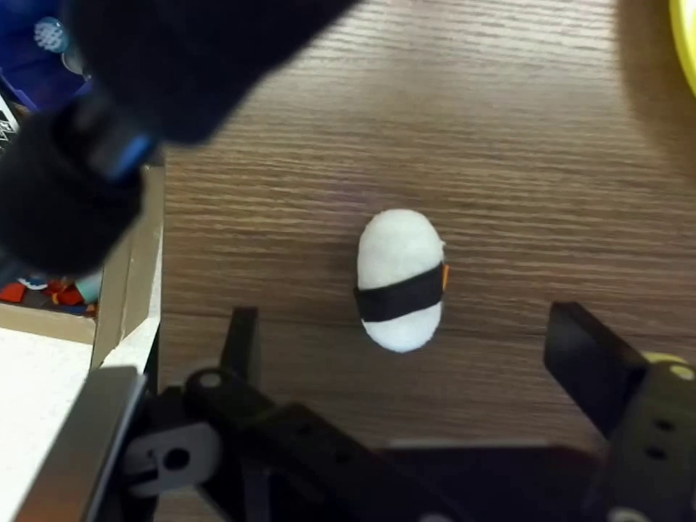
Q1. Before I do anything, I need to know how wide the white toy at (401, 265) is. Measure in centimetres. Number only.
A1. 3.4

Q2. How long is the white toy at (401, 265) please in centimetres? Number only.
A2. 5.7

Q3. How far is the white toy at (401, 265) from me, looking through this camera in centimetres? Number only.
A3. 19.5

